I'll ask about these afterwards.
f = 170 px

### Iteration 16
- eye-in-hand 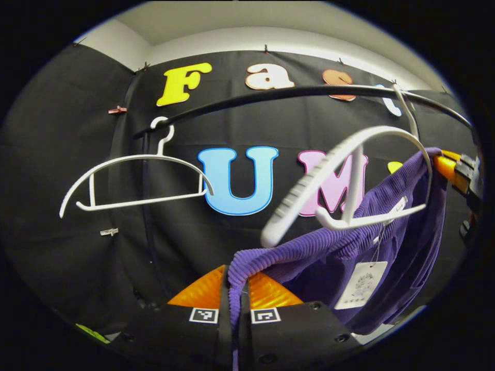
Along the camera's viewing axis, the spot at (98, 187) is 59.5 centimeters out.
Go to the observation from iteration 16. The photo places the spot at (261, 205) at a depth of 59.0 centimeters.

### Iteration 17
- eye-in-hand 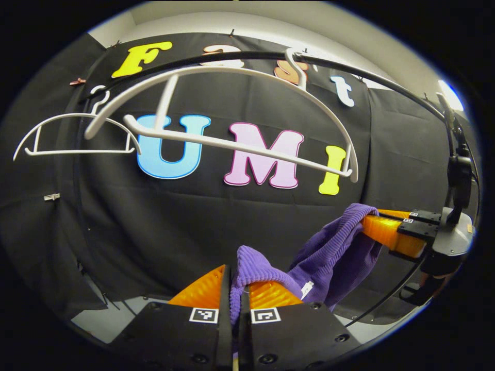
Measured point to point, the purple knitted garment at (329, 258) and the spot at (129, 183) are 70.3 centimeters apart.
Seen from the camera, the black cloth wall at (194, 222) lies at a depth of 63.6 centimeters.
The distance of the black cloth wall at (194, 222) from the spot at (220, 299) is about 60.1 centimeters.

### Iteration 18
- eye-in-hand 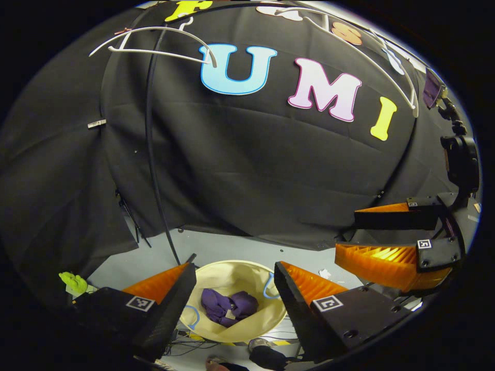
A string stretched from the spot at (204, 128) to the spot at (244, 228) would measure 74.1 centimeters.
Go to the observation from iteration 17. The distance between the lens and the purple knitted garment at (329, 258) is 14.7 centimeters.
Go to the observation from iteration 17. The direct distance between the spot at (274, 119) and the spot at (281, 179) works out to 30.9 centimeters.
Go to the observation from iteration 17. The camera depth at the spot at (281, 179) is 67.3 centimeters.
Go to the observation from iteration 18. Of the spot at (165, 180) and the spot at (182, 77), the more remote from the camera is the spot at (165, 180).
